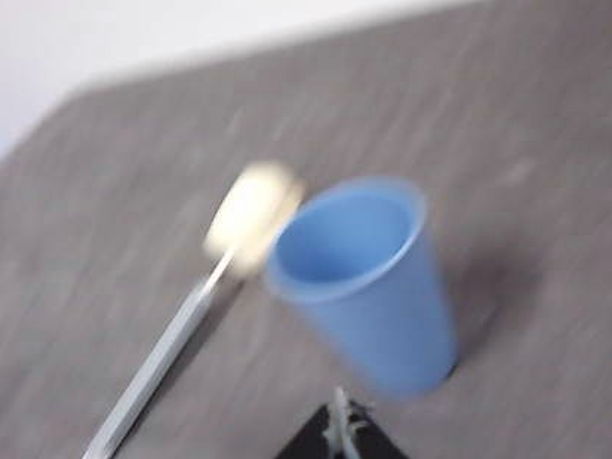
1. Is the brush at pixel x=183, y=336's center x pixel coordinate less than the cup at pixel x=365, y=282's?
yes
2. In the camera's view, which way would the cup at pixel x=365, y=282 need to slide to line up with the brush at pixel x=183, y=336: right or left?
left
